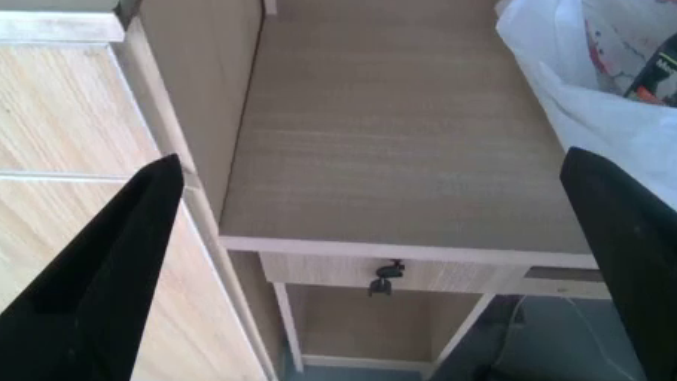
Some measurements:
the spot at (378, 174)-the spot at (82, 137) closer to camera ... The spot at (82, 137).
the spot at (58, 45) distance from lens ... 25.1 centimetres.
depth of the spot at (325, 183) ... 49.1 centimetres.
